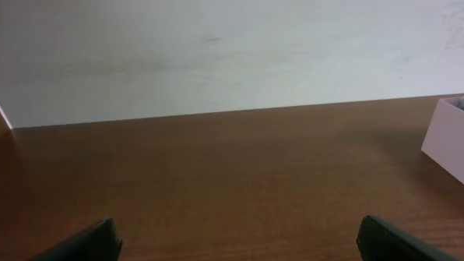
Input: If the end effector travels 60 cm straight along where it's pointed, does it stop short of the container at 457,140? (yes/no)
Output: No.
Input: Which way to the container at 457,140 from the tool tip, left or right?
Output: right
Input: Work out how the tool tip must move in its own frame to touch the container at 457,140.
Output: Right: 30.8 cm, down: 8.4 cm, forward: 25.0 cm.
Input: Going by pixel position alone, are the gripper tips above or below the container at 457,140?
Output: Below.
